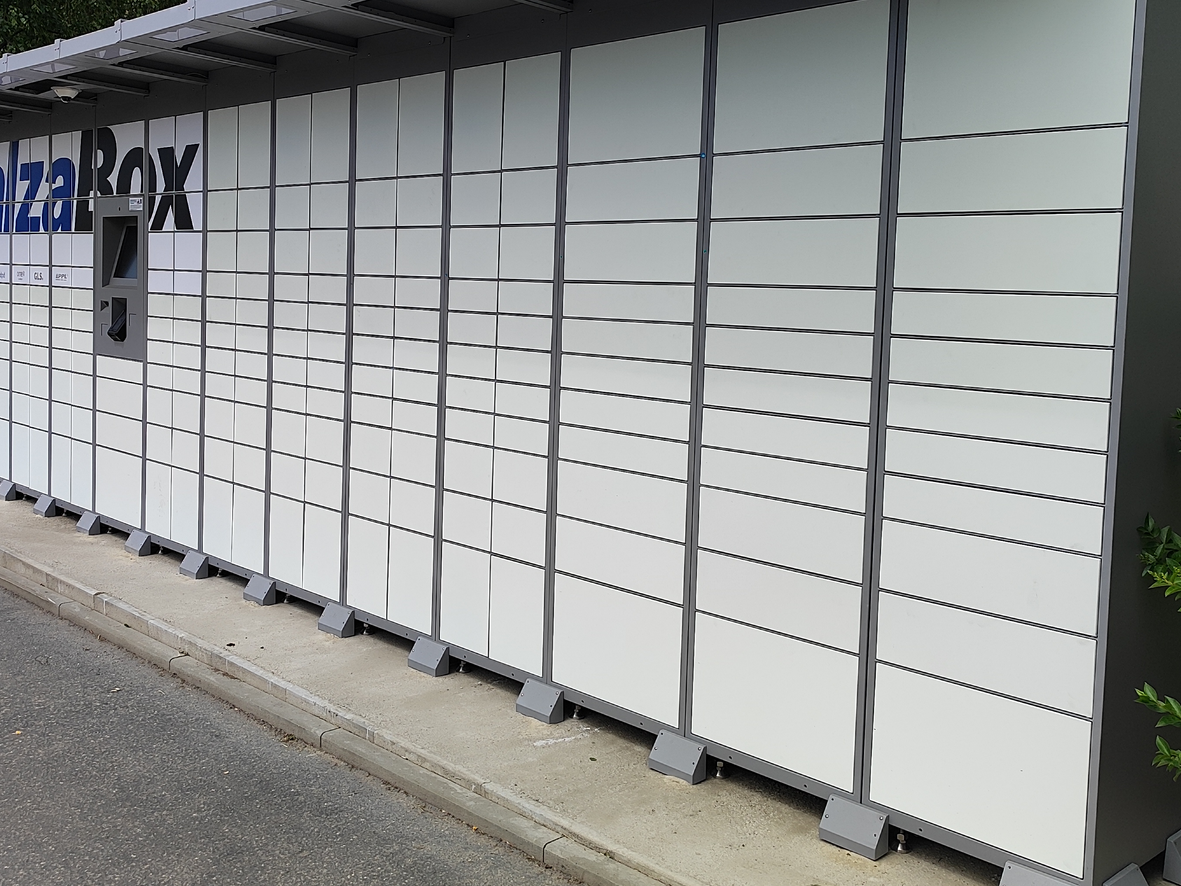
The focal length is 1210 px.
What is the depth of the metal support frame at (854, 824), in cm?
310.6
